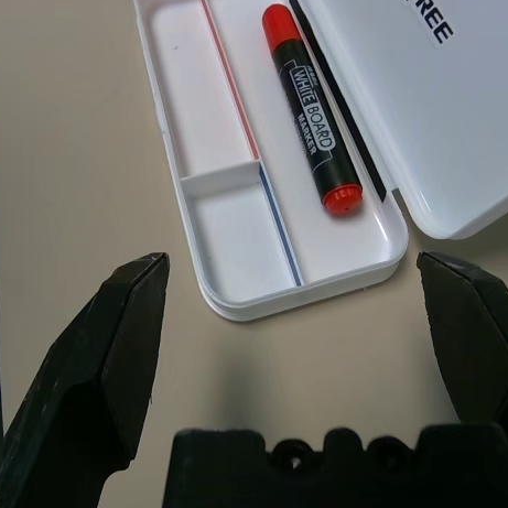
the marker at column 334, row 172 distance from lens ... 186 millimetres
